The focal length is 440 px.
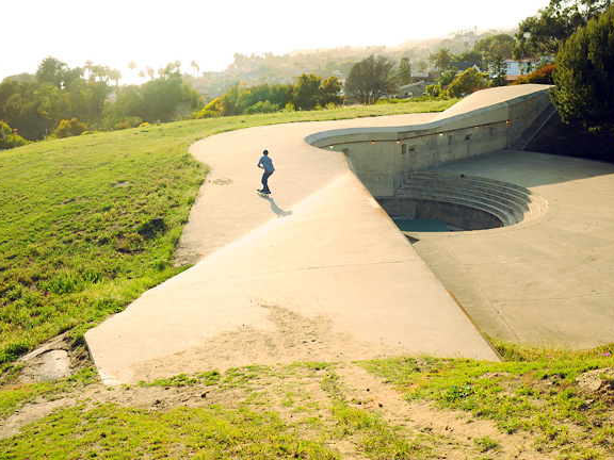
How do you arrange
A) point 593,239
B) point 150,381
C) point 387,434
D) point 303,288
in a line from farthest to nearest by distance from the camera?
point 593,239 → point 303,288 → point 150,381 → point 387,434

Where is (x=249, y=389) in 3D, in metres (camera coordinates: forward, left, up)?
(5.77, 0.74, -2.07)

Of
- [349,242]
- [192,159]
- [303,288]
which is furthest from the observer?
[192,159]

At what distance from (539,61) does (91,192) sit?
6998 centimetres

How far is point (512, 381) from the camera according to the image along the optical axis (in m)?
5.09

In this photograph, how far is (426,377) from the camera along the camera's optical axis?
572 cm

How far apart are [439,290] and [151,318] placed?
5269 mm

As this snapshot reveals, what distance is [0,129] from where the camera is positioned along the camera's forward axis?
61.3 meters

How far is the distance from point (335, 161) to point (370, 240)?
27.8 feet

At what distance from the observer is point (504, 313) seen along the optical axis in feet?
31.3

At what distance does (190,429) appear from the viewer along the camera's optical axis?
4.83 metres

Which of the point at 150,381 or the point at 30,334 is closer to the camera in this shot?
the point at 150,381

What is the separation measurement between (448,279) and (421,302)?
3531 millimetres

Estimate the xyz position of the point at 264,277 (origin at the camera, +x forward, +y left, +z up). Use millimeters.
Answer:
(9078, 861, -968)

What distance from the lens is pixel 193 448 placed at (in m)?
4.48

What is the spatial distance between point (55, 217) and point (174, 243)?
4.78 m

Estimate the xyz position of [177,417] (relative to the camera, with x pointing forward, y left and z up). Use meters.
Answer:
(5.12, 1.50, -2.17)

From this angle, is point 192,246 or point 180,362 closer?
point 180,362

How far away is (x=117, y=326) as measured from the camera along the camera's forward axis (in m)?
7.96

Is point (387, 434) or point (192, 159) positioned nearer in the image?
point (387, 434)

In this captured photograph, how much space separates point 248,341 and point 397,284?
9.87 ft

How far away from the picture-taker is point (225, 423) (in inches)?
193

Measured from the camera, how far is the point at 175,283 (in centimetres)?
966
